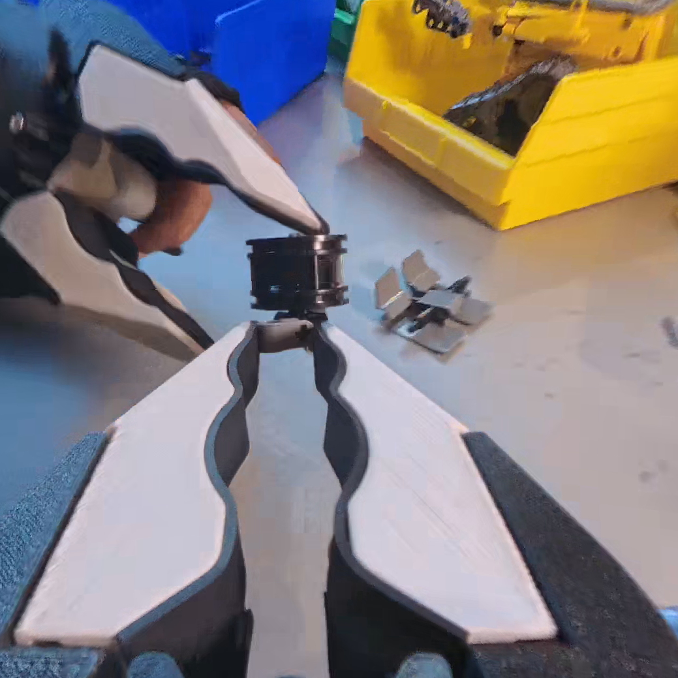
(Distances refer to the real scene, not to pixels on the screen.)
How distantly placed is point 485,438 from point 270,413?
6.51 inches

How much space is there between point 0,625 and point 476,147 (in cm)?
37.2

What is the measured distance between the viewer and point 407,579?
0.223ft

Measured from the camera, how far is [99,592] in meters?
0.062

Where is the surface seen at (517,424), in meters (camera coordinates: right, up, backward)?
(0.083, -0.044, -0.258)

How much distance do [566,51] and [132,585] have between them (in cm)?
45.5

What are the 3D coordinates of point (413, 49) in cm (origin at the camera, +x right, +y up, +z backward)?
(6.0, 24.5, -48.7)

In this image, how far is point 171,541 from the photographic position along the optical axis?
2.76 inches

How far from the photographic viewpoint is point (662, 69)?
35.5cm

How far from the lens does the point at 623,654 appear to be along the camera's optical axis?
61 millimetres

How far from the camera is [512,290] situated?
342mm

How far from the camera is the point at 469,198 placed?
403mm

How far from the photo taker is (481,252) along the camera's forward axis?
14.60 inches

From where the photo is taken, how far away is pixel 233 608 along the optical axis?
7.0 cm

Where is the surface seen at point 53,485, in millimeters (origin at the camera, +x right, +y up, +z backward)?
(-46, -24, -78)
